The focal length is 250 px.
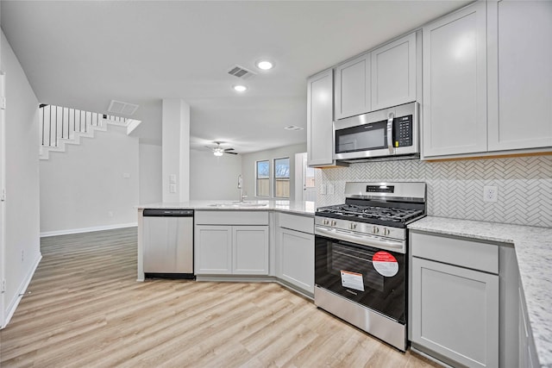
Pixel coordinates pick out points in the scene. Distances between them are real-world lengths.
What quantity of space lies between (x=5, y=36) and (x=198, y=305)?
282 cm

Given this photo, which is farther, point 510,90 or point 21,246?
point 21,246

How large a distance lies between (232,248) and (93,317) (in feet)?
4.40

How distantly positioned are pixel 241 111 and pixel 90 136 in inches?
155

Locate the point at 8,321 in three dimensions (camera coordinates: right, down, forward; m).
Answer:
(-2.17, 1.12, 1.99)

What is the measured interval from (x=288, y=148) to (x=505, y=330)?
6849 millimetres

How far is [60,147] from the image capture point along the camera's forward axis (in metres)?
5.25

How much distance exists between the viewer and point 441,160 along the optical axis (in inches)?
79.0

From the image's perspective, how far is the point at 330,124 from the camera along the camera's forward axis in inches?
101

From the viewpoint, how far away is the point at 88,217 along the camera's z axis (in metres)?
5.62

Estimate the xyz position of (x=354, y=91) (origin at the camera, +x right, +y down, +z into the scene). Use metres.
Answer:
(0.75, -0.89, 2.36)

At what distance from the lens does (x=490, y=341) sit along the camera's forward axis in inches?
53.7

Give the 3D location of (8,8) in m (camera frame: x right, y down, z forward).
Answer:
(-1.88, -1.24, 1.72)

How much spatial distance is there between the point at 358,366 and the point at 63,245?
5212 millimetres

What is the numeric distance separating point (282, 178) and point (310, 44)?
20.2 ft

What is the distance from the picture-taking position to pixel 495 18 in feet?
5.24

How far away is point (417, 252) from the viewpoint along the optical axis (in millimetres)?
1635

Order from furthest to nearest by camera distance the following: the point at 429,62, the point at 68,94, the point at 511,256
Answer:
the point at 68,94 → the point at 429,62 → the point at 511,256

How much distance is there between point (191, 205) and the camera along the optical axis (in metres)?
3.08

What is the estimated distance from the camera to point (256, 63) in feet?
8.22

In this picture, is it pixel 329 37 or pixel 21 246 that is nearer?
pixel 329 37

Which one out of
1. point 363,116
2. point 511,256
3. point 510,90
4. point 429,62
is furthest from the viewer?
point 363,116
